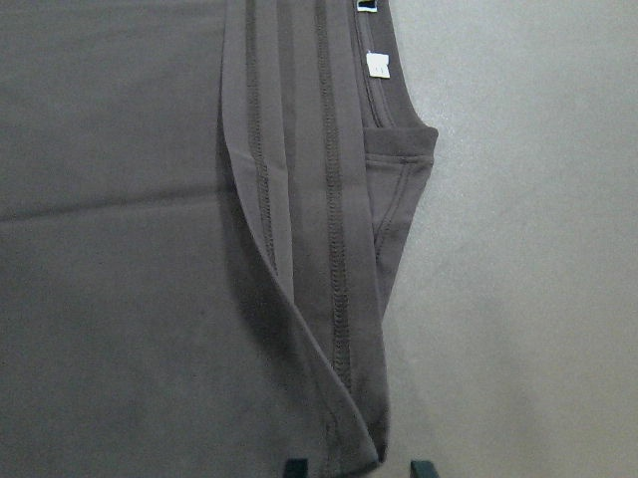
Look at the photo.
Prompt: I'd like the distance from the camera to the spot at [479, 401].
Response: About 19.4 cm.

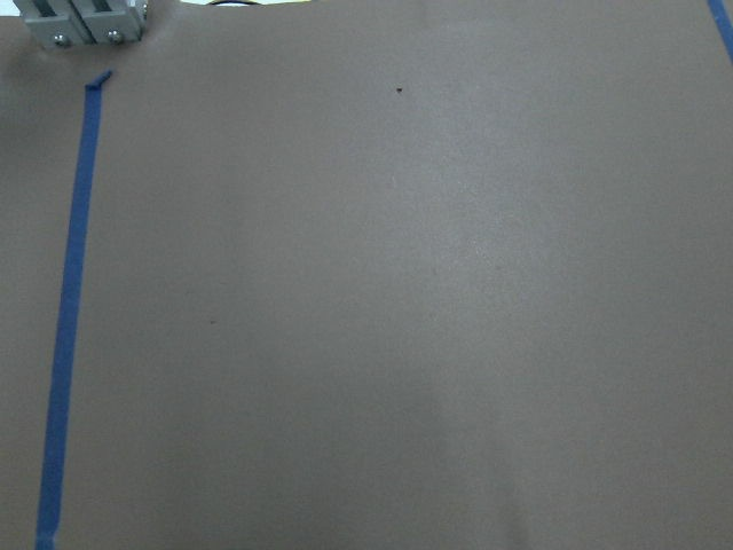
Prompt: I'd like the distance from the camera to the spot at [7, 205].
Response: About 29.6 cm.

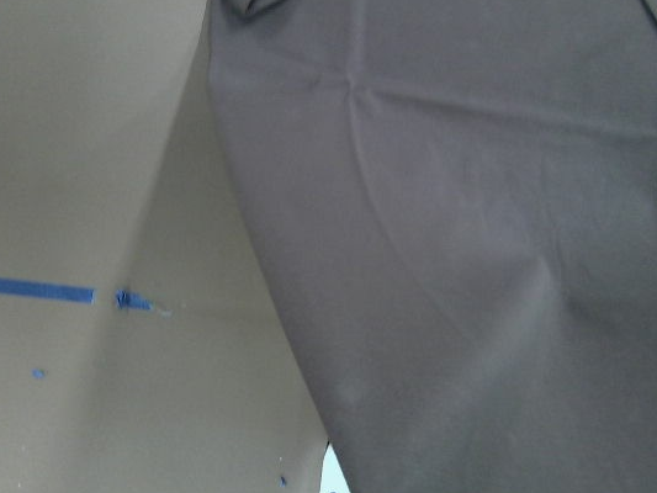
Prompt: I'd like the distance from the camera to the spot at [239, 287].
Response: About 39.8 cm.

